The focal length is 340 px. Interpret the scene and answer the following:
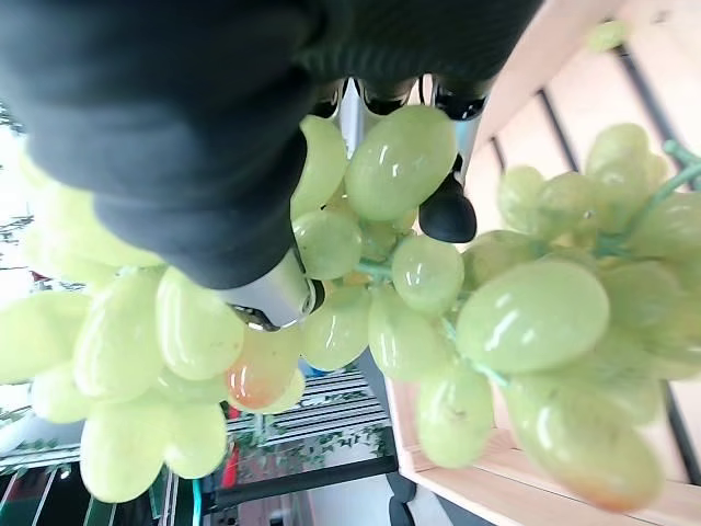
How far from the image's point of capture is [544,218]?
0.390ft

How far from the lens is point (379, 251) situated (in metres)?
0.116

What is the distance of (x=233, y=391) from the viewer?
11.7 cm

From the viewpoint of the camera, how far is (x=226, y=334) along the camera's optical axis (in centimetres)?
9.7

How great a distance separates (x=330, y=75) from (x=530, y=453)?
10.4 cm

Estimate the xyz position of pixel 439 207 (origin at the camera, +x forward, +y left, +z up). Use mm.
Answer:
(106, -32, 22)

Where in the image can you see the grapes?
(437,318)

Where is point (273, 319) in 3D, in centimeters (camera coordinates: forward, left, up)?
(9.0, 1.6, -1.0)

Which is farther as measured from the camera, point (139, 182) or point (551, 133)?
point (551, 133)

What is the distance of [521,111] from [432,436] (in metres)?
0.286

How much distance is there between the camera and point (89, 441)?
10.5cm

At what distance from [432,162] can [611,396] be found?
7.8 cm

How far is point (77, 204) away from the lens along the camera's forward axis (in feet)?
0.280

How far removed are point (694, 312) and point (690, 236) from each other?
2.3 centimetres

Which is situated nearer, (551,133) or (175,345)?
(175,345)

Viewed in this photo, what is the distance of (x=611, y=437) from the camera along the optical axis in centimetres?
8.3

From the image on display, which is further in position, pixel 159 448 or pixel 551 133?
pixel 551 133

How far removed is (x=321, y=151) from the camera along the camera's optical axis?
107 millimetres
